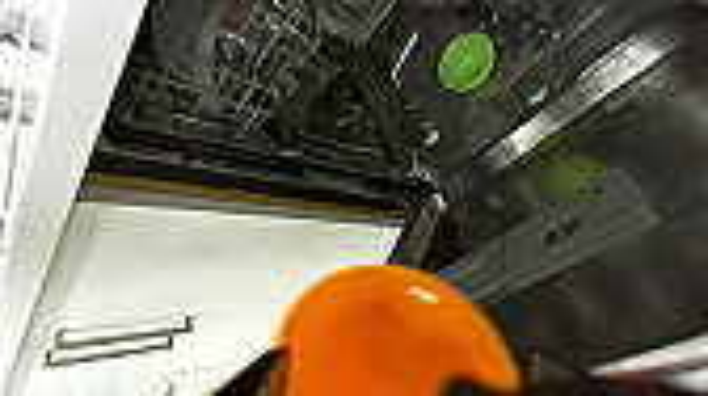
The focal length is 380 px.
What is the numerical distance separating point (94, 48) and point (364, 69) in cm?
73.3

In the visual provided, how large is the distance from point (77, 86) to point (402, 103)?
735mm

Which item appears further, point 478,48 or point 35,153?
point 478,48

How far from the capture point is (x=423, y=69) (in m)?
0.88

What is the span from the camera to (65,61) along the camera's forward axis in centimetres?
21.3

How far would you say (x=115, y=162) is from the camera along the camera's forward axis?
405 mm

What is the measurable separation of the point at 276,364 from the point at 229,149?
0.43m

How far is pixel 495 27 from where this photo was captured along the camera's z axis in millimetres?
788

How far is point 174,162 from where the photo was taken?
0.45 m

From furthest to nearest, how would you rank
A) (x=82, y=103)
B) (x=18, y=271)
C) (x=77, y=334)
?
(x=77, y=334) → (x=18, y=271) → (x=82, y=103)

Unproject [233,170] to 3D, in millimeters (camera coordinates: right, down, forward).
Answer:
(-157, -36, 503)

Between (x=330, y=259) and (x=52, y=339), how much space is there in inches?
18.84

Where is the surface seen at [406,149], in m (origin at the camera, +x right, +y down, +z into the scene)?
(0.116, -0.105, 0.826)

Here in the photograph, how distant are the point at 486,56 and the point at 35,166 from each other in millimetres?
773

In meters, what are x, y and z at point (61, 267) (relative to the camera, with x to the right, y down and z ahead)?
(-0.364, 0.087, 0.473)

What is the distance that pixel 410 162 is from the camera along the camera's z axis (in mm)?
815

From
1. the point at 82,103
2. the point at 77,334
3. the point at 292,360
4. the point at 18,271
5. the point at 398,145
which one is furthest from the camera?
the point at 398,145

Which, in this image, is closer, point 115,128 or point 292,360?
point 292,360

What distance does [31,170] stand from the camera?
27.5 centimetres

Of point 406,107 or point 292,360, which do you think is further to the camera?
point 406,107

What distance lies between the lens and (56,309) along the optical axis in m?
0.55

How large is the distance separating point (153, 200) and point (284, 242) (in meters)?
0.23

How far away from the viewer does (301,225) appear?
58.9 cm
